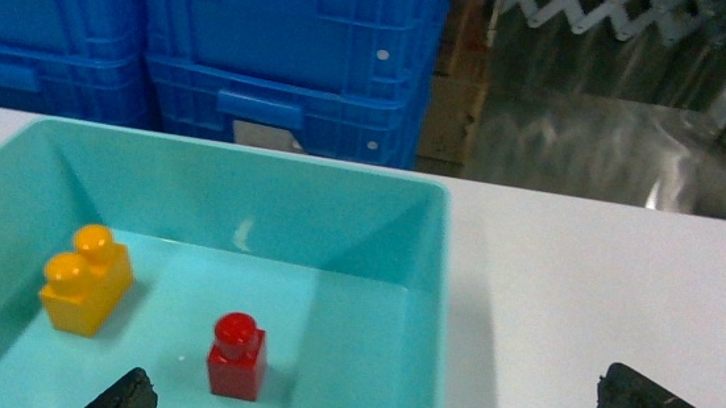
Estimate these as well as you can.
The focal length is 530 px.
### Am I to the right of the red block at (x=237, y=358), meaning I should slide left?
yes

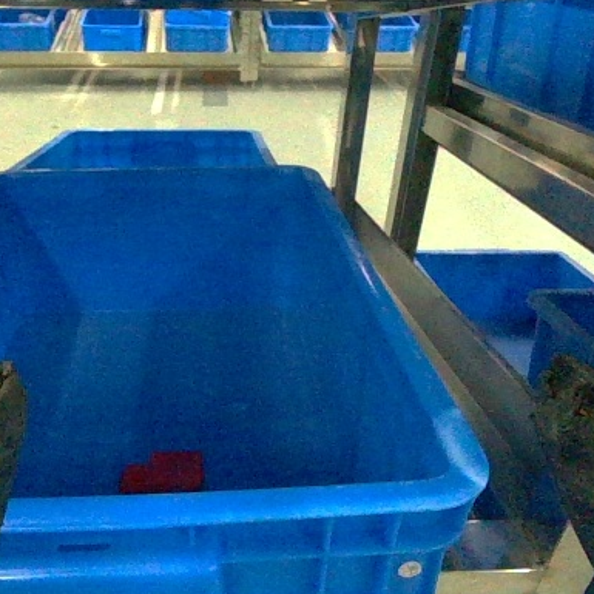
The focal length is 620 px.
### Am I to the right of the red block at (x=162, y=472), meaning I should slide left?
yes

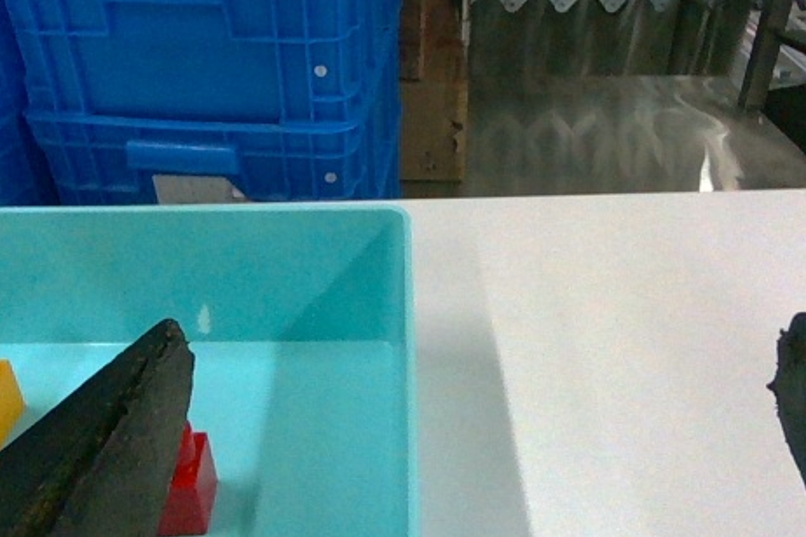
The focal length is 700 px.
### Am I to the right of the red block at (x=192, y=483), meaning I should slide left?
yes

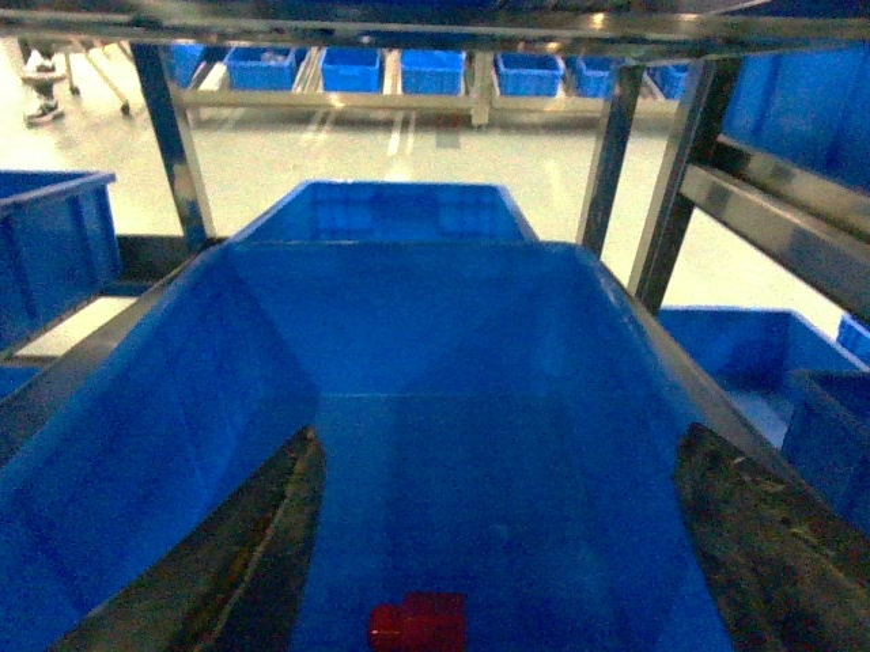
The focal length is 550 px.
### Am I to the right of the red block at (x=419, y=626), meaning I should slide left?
yes

